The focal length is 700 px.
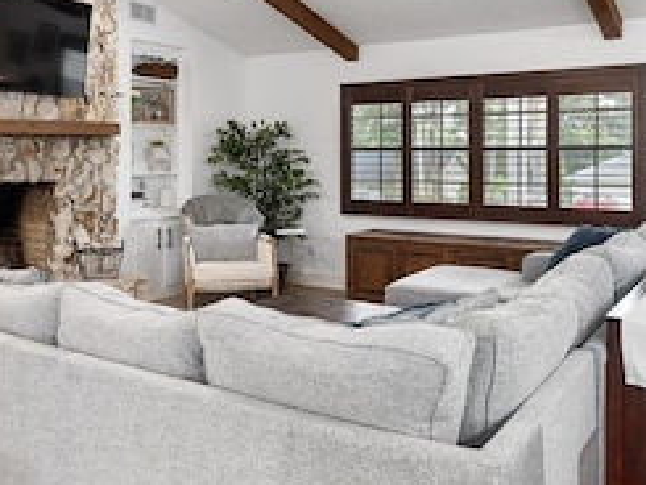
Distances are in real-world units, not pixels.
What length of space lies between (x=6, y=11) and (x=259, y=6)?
2138 millimetres

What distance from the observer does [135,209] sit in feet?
20.8

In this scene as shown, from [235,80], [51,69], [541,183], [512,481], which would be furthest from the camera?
[235,80]

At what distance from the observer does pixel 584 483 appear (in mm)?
2109

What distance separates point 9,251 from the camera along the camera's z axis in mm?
5719

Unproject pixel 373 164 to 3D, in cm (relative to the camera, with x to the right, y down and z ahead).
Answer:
(46, -78, 675)

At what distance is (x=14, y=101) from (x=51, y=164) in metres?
0.57

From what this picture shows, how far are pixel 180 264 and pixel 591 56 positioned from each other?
160 inches

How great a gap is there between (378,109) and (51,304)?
190 inches

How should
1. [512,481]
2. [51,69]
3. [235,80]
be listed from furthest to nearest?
[235,80] > [51,69] > [512,481]

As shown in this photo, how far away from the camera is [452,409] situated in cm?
158

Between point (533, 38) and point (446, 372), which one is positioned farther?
point (533, 38)

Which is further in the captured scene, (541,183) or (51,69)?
(541,183)

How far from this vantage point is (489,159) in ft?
20.3

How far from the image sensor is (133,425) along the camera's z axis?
193cm

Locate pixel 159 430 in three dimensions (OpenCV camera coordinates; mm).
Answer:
(-433, 481, 1877)

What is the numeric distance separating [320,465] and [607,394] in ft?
3.55

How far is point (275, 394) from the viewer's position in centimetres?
176

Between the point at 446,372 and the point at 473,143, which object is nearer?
the point at 446,372

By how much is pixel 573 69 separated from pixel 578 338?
403 centimetres

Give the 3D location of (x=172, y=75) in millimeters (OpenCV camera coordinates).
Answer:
(-1476, -1648, 6621)

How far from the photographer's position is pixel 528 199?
607cm

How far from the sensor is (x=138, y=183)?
6.57 meters
